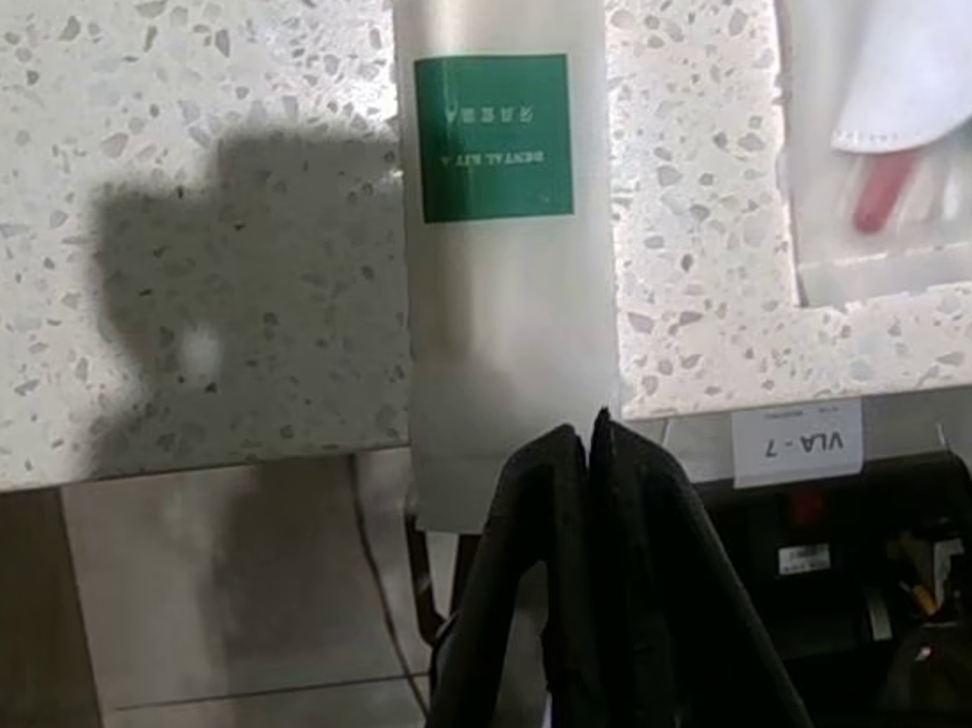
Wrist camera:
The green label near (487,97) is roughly 0.03 metres across.
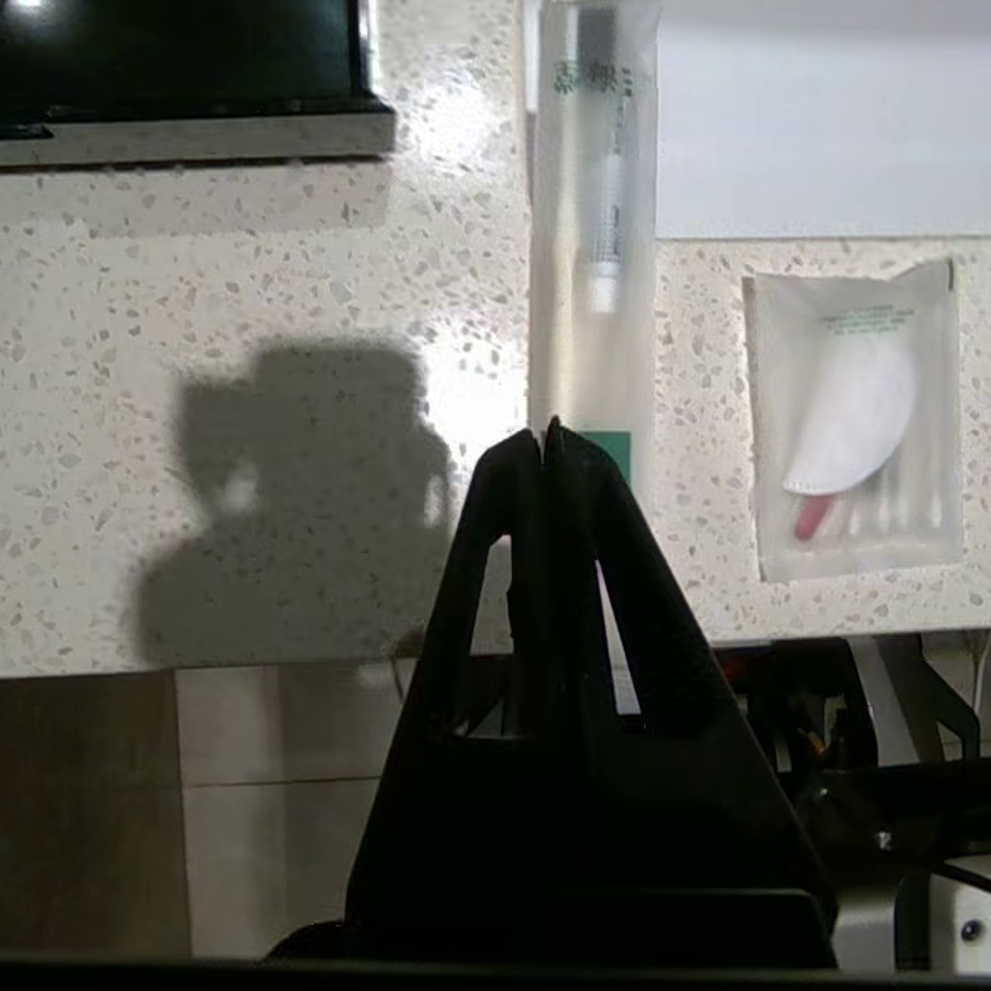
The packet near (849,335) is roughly 0.06 metres across.
